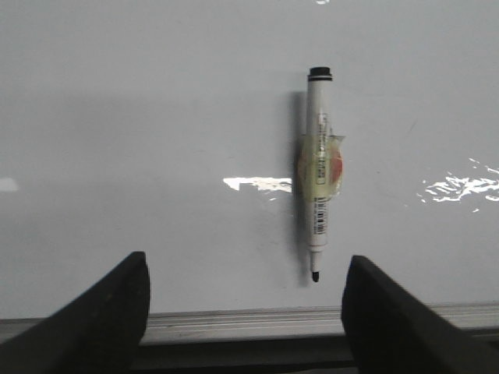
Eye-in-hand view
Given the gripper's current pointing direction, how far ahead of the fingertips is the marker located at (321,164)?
Around 12.7 cm.
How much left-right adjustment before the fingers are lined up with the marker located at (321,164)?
4.7 cm to the right.
